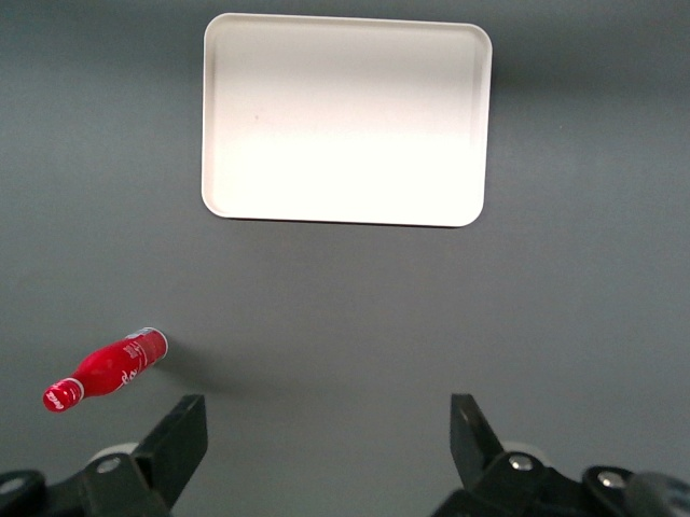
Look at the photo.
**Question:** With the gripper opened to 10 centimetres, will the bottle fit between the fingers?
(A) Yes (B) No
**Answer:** A

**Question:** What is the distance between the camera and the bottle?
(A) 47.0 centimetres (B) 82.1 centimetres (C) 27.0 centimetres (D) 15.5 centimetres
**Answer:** A

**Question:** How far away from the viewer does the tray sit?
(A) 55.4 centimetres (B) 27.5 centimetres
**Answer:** A

